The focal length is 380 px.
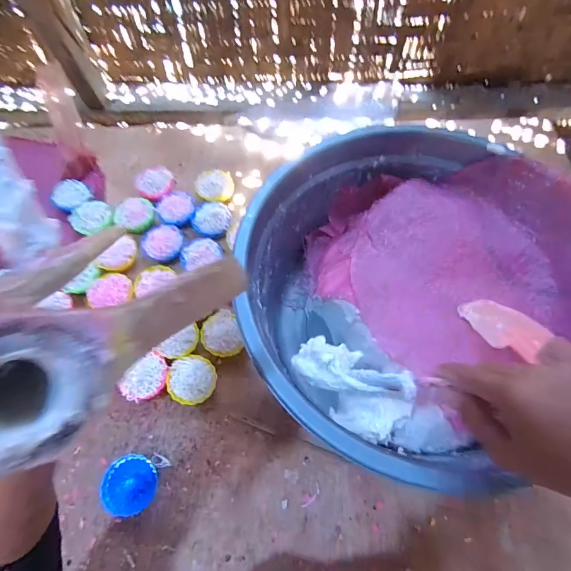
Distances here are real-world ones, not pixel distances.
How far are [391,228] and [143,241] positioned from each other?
1.171 feet

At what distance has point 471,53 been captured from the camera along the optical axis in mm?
738

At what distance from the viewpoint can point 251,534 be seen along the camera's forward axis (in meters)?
0.43

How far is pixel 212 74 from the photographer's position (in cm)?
80.0

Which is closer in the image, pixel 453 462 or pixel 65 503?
pixel 453 462

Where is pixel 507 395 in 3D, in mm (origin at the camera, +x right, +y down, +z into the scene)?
(143, 71, 245)

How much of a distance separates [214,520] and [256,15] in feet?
2.69

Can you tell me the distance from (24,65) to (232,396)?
79.4cm

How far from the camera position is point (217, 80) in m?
0.80

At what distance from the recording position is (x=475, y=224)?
1.548ft

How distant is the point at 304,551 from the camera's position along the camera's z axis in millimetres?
419

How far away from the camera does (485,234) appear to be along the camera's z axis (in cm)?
47.0

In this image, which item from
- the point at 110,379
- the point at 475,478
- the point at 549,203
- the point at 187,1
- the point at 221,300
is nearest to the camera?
the point at 110,379

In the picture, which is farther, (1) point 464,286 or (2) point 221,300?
(1) point 464,286

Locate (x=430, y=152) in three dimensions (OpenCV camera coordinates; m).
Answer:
(0.191, -0.175, 0.502)

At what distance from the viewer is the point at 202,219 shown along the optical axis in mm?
589

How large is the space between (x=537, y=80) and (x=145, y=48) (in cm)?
79.4

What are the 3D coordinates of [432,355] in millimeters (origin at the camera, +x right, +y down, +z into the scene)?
(155, 74, 402)

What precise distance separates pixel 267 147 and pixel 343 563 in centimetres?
63.3

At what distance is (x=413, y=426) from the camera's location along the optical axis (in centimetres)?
41.0

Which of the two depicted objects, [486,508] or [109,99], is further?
[109,99]

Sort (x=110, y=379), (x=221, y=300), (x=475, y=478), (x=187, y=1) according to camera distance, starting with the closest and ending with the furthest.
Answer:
1. (x=110, y=379)
2. (x=221, y=300)
3. (x=475, y=478)
4. (x=187, y=1)

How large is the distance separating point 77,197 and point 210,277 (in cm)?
49.5
